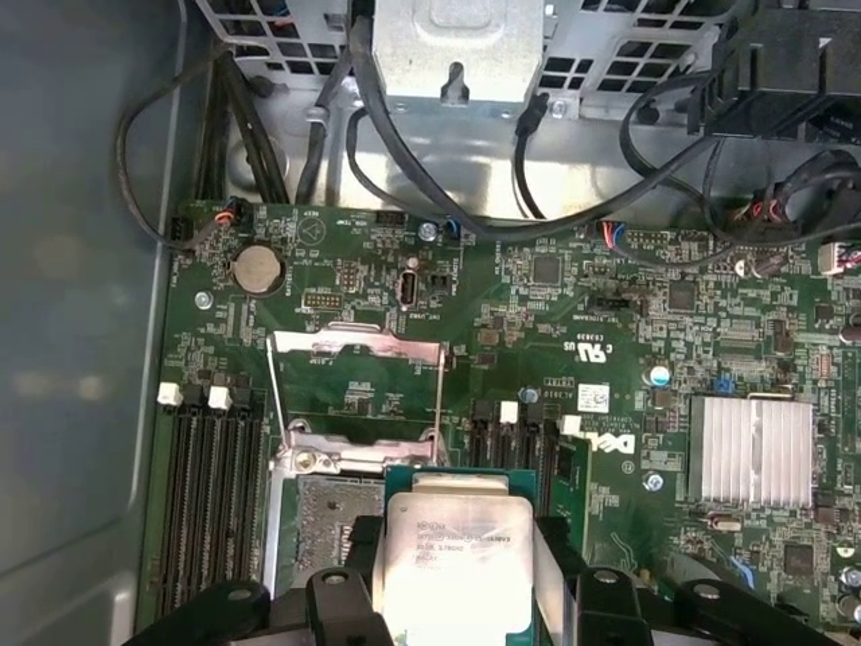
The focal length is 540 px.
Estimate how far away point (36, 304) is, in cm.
15.9
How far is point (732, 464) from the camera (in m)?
0.209
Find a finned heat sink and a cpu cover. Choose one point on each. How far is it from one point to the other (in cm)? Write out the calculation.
Finned heat sink: at (748, 450), depth ≈ 20.9 cm
Cpu cover: at (355, 343), depth ≈ 22.7 cm
Gap in the image plane ≈ 16.3 cm
Depth gap = 22.7 - 20.9 = 1.8 cm
Straight-line distance = √(gap in the image plane² + depth gap²) = √(16.3² + 1.8²) = 16.4 cm
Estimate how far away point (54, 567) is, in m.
0.174
